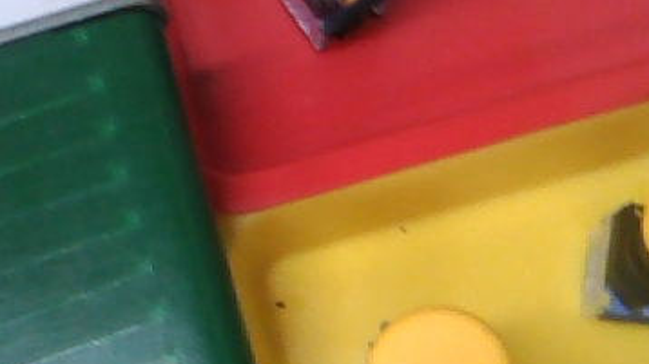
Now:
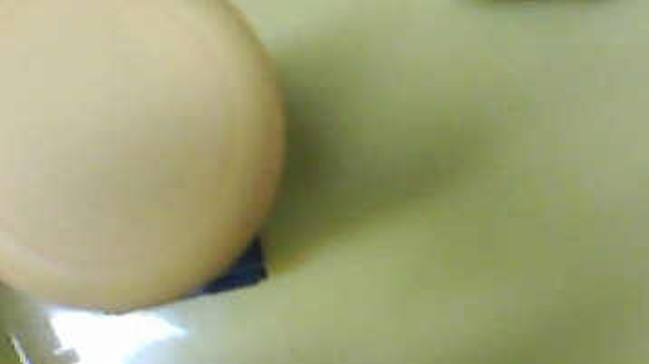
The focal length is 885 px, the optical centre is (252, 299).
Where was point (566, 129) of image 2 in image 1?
out of view
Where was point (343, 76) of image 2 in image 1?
[516, 349]
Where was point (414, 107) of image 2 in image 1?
out of view
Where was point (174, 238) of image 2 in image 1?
out of view
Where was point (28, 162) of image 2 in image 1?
out of view
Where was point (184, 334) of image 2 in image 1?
out of view
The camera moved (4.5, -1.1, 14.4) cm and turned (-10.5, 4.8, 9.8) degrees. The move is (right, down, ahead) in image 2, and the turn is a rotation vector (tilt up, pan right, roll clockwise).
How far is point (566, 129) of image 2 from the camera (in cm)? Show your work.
Same point in image 1: out of view, so can't triangulate
Depth: about 16.9 cm
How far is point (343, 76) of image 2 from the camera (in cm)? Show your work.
Same point in image 1: (516, 349)
Lens distortion: small
With the camera's turn undone = (516, 349) rotated by (10.5, -4.8, -9.8) degrees = (430, 148)
Shift in x = 430 - 343 = 87 px
Pixels from centre = 430 - 252 = 178 px
Depth = (focal length * move right - pixels from centre * move ahead) / shift = (885 * 4.5 - 178 * 14.4) / 87 = (3982.5 - 2563.2) / 87 = 1419.3 / 87 = 16.3 cm
